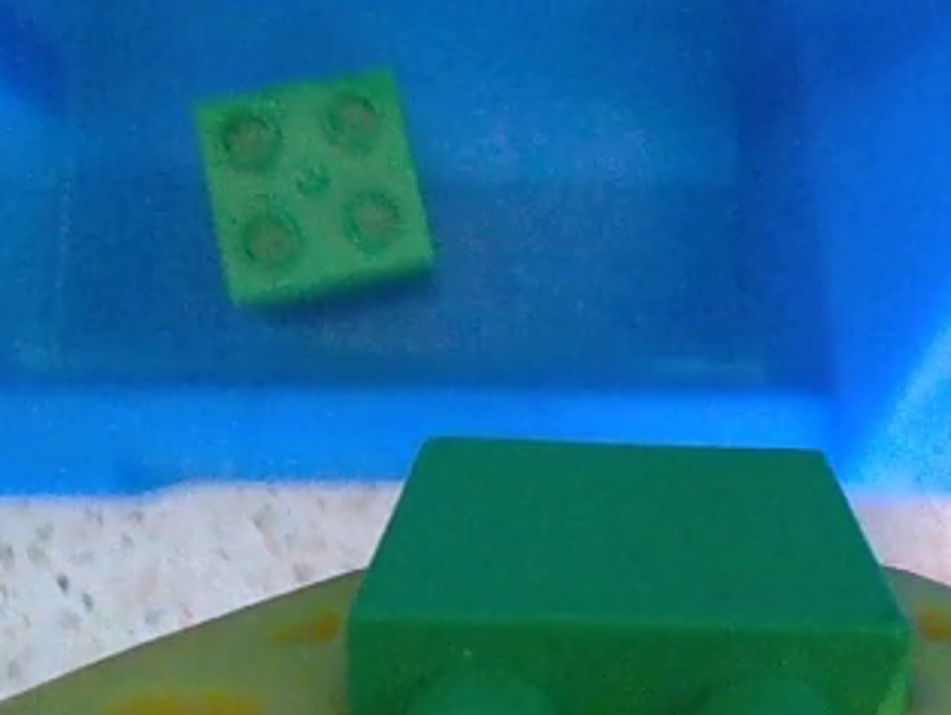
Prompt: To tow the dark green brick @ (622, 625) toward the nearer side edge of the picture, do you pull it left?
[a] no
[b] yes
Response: [a]

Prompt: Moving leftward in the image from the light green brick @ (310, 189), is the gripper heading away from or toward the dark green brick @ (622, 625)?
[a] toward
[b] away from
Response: [b]

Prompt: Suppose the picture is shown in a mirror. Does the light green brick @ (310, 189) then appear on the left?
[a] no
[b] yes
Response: [a]

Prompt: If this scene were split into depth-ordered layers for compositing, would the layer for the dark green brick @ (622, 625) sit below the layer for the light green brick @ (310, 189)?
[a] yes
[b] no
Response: [b]

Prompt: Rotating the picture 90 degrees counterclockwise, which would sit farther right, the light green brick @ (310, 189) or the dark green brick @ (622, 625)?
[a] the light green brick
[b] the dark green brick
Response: [b]

